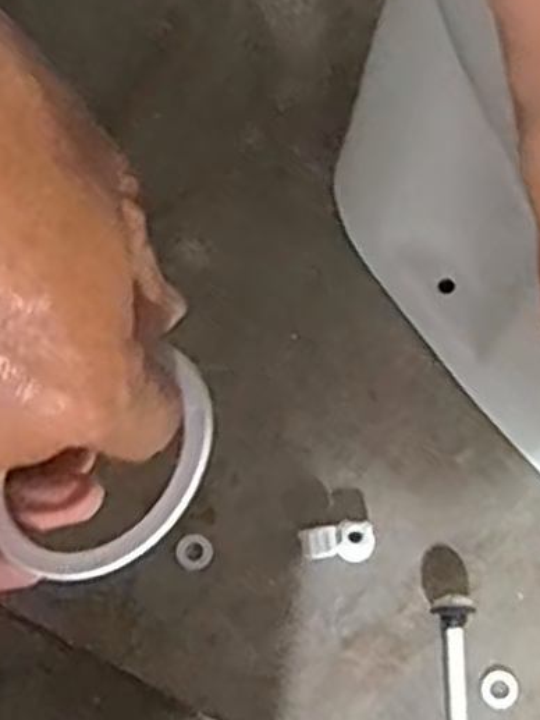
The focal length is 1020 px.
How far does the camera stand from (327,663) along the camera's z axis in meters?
0.555

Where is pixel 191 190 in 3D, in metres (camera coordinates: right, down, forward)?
(-0.049, -0.105, 0.681)

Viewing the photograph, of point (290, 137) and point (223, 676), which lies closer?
point (223, 676)

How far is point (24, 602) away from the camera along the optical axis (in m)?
0.570

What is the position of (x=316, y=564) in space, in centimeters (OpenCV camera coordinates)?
(2.7, 11.8, 57.8)

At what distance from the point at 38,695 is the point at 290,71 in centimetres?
44.3

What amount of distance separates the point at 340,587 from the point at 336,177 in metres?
0.259

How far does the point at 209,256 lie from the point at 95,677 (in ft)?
0.912

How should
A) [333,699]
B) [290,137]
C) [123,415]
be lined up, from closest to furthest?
1. [123,415]
2. [333,699]
3. [290,137]

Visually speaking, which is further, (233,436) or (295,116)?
(295,116)

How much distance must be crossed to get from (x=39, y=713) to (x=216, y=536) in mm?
175

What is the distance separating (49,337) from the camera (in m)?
0.221

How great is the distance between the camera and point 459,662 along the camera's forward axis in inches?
21.48

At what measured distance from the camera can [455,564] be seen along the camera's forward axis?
57.5cm

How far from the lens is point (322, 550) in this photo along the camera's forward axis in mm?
572

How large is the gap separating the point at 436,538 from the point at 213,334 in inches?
7.42

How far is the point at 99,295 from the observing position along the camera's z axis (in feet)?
0.736

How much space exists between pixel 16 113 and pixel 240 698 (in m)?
0.417

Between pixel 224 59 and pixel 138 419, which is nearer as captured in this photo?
pixel 138 419

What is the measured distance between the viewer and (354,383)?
61.8cm

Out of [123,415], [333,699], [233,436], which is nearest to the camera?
[123,415]

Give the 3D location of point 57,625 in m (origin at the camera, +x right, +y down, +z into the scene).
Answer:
(-0.121, 0.151, 0.570)

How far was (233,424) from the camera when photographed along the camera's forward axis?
2.032 feet
